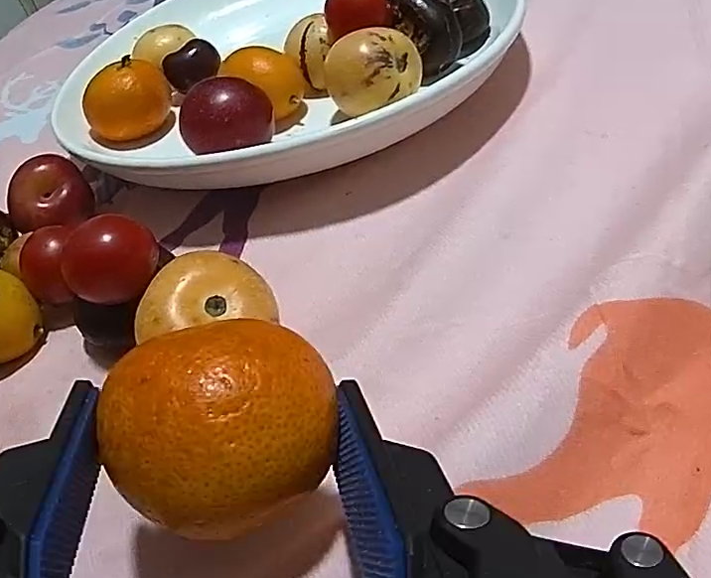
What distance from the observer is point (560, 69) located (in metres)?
0.272

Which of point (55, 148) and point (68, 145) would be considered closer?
point (68, 145)

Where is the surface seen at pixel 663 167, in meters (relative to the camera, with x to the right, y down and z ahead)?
(0.115, -0.041, 0.201)

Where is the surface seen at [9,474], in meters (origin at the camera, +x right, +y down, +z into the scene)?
(-0.053, 0.031, 0.082)

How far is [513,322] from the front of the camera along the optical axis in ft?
0.572

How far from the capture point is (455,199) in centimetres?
22.3

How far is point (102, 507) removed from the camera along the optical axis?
0.156 m

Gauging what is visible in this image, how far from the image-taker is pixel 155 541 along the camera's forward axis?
0.480 feet

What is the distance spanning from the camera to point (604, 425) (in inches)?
5.57

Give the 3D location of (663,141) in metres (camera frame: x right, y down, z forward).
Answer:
(0.123, -0.053, 0.213)

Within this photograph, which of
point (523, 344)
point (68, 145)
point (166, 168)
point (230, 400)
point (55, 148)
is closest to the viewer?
point (230, 400)

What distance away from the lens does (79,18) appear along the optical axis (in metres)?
0.531

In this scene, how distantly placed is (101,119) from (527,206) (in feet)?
0.670

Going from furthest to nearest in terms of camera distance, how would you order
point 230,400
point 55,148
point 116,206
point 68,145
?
point 55,148
point 116,206
point 68,145
point 230,400

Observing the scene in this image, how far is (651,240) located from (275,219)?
140 millimetres

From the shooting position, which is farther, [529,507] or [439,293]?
[439,293]

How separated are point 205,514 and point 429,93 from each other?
0.165 metres

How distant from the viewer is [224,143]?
0.228m

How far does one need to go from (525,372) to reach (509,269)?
4.8cm

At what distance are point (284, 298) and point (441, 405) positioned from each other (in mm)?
71

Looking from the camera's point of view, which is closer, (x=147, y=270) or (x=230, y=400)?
(x=230, y=400)

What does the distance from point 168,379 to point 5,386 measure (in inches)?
5.36

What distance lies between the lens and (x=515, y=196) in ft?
0.705
